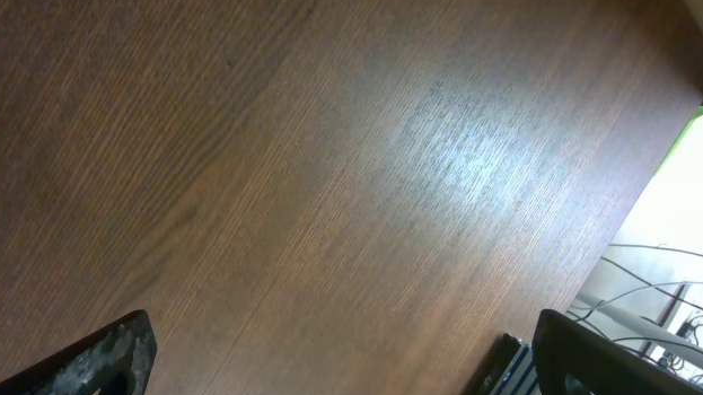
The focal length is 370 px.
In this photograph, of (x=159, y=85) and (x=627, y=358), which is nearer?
(x=627, y=358)

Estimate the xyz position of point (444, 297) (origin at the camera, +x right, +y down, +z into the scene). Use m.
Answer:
(0.084, 0.091, 0.334)

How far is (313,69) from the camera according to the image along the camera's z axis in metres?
0.25

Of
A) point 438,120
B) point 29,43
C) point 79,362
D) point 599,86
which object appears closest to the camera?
point 79,362

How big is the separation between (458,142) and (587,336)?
241mm

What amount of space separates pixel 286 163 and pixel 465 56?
16.1cm

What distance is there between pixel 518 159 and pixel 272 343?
0.26 m

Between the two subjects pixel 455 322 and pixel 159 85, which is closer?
pixel 159 85

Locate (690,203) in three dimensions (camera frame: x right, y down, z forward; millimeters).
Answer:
(1253, 23, 1361)

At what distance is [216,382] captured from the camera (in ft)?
0.92

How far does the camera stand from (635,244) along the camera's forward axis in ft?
4.37

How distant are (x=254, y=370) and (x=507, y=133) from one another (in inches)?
11.23

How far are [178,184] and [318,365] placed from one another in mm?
186

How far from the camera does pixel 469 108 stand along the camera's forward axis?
11.62 inches

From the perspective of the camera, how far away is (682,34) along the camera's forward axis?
0.35 meters

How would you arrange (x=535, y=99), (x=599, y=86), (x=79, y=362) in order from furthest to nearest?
(x=599, y=86) → (x=535, y=99) → (x=79, y=362)

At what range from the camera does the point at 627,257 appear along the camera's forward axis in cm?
133.8

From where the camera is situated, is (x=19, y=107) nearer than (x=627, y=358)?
No

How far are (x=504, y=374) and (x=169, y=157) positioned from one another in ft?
1.17

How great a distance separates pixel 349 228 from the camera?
286mm

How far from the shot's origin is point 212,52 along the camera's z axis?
0.739ft

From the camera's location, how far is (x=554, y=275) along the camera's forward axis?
37.6cm

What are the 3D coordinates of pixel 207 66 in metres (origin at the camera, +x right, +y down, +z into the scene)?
(-0.090, -0.082, 0.226)
